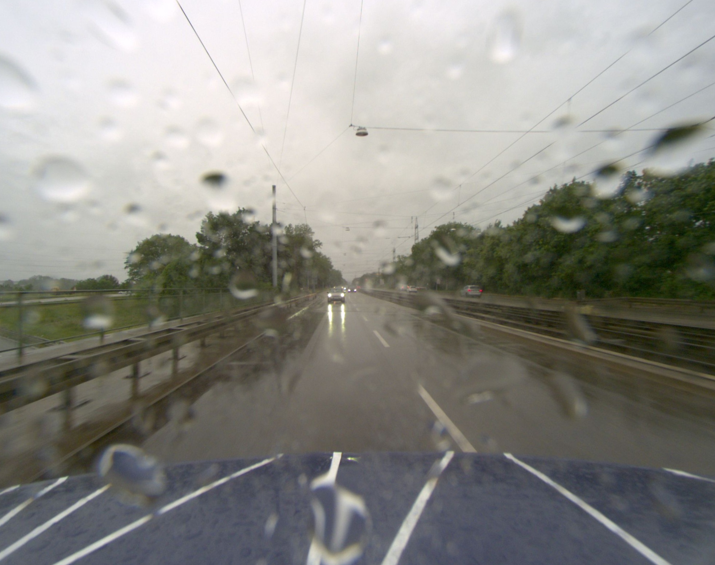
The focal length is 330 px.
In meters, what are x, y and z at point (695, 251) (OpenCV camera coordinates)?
(22.24, -1.99, 23.37)

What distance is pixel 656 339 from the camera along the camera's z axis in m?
8.62

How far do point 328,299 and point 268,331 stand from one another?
20622 mm

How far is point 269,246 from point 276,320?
1247 inches

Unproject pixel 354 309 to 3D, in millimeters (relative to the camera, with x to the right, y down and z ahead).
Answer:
(-362, 1716, 20990)

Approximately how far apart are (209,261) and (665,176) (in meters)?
42.5

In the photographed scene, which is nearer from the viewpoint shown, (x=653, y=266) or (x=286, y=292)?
(x=653, y=266)

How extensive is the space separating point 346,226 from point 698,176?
31.6m

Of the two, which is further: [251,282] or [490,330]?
[251,282]

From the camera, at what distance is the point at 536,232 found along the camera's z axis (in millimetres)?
41077

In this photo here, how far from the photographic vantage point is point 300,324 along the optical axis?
557 inches

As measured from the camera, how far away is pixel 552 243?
121ft

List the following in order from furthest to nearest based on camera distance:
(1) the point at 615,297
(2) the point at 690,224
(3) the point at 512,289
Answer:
(3) the point at 512,289 → (2) the point at 690,224 → (1) the point at 615,297

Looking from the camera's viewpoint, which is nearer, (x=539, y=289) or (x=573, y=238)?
(x=573, y=238)

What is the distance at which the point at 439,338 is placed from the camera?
30.8 ft

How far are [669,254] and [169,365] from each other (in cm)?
3230

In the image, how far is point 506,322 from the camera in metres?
11.7

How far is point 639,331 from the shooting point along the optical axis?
10.0m

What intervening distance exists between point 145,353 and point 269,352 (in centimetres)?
362

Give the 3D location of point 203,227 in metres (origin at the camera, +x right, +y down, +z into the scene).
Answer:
(-17.18, -6.04, 35.33)

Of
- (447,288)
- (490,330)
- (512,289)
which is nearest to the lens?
(490,330)

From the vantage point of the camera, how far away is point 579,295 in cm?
2716

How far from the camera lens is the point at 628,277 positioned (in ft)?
90.1
